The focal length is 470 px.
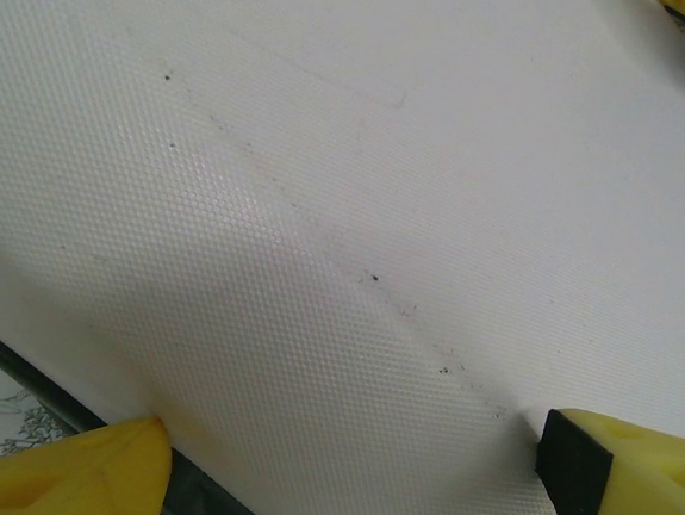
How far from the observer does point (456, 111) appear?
135mm

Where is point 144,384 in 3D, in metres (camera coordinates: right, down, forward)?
(-0.037, 0.024, 0.086)

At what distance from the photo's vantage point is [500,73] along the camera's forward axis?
0.515 feet

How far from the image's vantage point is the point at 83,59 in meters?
0.077

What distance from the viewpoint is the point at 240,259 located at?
3.17 inches

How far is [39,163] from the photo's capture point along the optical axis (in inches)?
2.95

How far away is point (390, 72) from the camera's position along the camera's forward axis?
0.125 meters

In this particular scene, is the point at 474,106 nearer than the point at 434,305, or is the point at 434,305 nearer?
the point at 434,305

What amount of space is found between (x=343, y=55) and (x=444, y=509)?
10.6cm

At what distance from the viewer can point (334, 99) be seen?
10.9 cm

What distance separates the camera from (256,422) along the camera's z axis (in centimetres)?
8.6

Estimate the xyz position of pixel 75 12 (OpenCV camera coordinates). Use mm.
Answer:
(-45, -41, 78)

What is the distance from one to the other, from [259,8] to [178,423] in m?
0.090

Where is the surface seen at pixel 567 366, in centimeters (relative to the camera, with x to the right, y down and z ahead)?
(5.7, 2.8, 11.5)

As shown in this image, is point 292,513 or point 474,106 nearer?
point 292,513

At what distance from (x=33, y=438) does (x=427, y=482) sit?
205 millimetres

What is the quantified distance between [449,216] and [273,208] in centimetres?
4.9

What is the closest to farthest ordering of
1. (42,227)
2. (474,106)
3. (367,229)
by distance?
(42,227)
(367,229)
(474,106)

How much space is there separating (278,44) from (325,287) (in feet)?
0.189

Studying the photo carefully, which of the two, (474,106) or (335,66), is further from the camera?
(474,106)

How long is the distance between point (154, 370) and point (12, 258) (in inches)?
1.17

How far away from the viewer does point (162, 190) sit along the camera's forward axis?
0.255 feet

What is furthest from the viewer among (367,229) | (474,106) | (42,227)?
(474,106)
